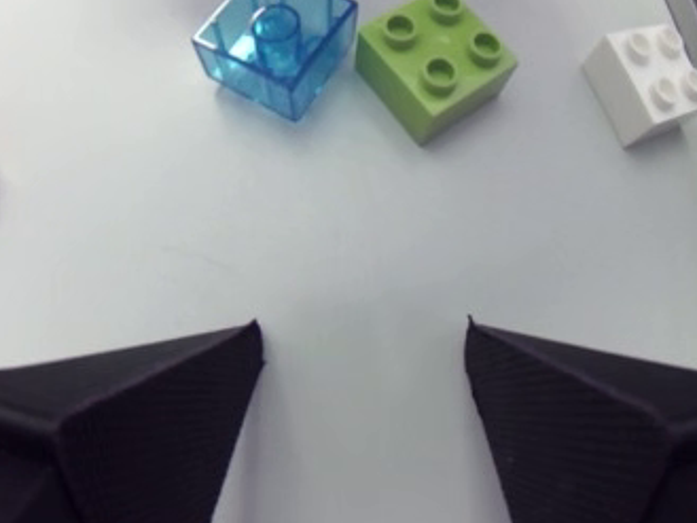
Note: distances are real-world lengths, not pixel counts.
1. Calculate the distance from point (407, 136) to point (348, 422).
Around 7.8 centimeters
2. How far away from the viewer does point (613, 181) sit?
Around 12.9 centimeters
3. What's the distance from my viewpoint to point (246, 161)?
Around 12.6 centimeters
